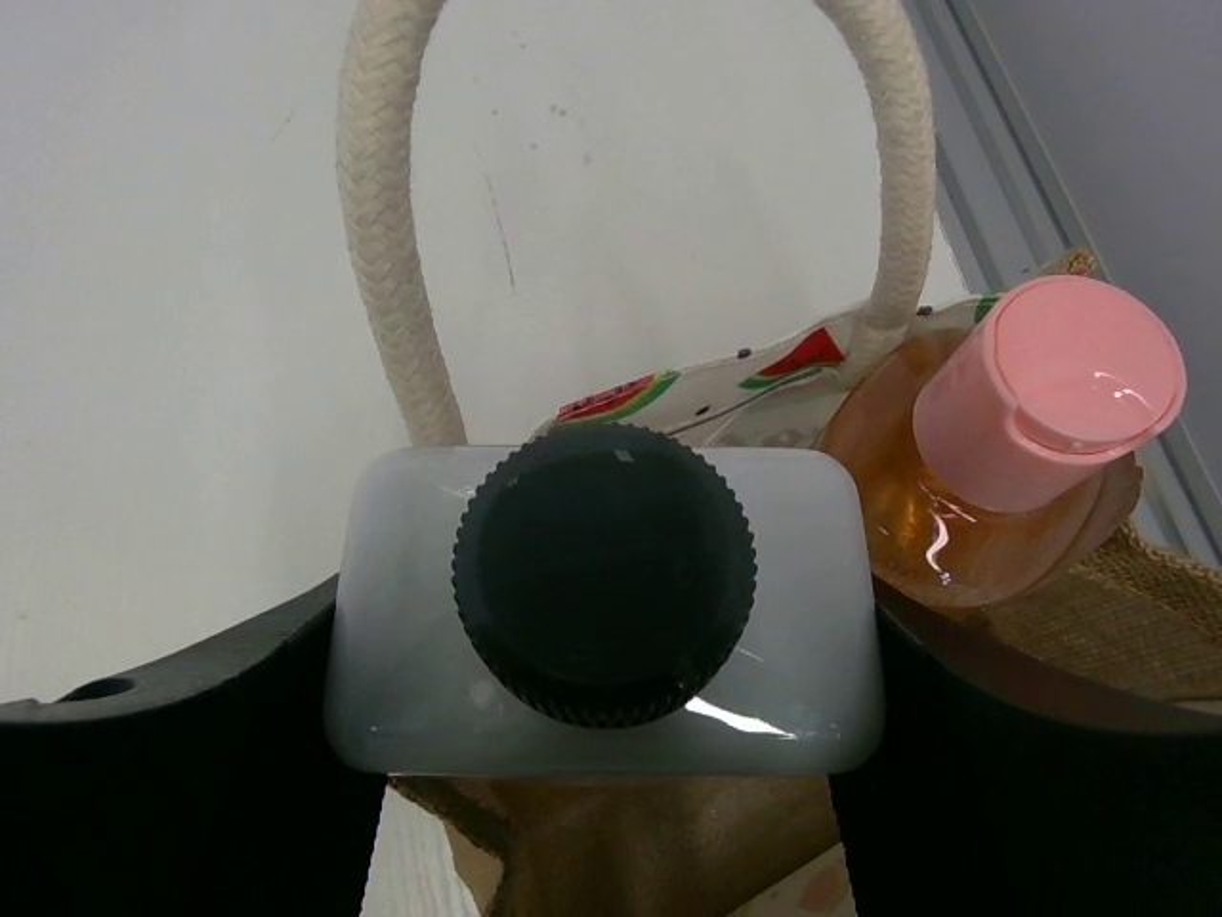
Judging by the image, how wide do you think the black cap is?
Approximately 3.7 centimeters.
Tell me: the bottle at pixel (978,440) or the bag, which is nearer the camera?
The bottle.
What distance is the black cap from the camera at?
Approximately 9.4 centimeters.
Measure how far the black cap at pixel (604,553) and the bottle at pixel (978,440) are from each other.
Approximately 6.0 centimeters.
